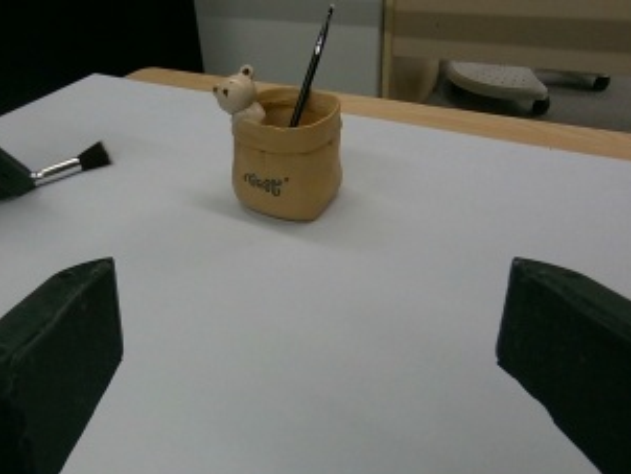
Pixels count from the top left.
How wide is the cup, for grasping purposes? 7.4 centimetres.
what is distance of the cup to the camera 30.4 centimetres.
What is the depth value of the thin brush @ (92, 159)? 43.8 centimetres.
